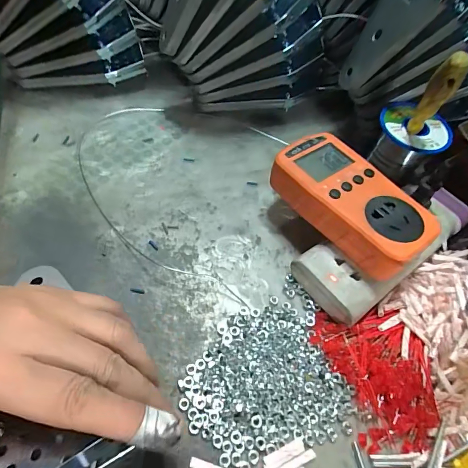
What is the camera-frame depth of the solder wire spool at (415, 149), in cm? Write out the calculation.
Opposite edges: (438, 114), (386, 176)
Real size across the view ≈ 7.9 cm
Apparent size = √((438 − 386)² + (176 − 114)²) = 81 px
Focal length ≈ 340 px
Distance = focal length × real size ÷ apparent size = 340 × 7.9 ÷ 81 = 33.2 cm
